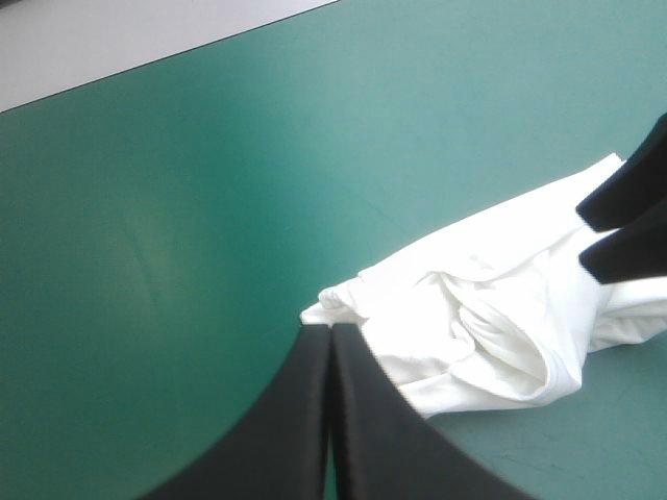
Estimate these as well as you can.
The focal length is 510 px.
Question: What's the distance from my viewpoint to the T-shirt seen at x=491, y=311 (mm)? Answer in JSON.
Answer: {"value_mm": 328}

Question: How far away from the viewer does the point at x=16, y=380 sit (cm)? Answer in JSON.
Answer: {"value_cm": 44.9}

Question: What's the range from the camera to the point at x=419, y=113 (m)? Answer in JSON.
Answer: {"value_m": 0.493}

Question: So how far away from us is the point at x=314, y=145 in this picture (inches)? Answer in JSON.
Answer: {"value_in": 19.6}

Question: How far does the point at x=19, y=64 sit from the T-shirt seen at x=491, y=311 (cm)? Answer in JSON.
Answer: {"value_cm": 59.2}

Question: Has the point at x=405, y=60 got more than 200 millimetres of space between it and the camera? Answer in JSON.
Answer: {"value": true}

